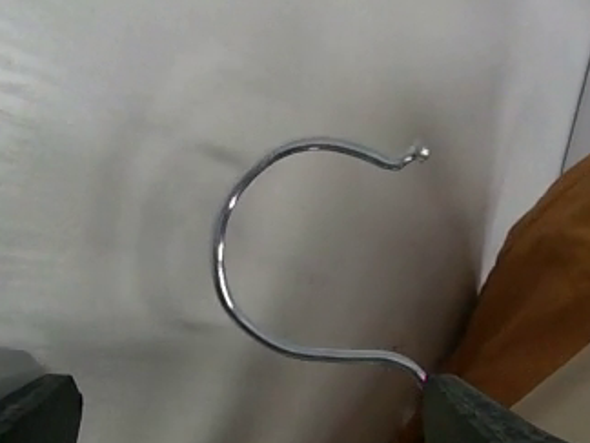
Along the camera's viewing axis, pixel <312, 203> is 8.3 inches out.
Pixel <111, 206> appears at a camera distance of 5.9 inches.
The direct distance between pixel <312, 203> and pixel <111, 206> works out to 3.0 inches.
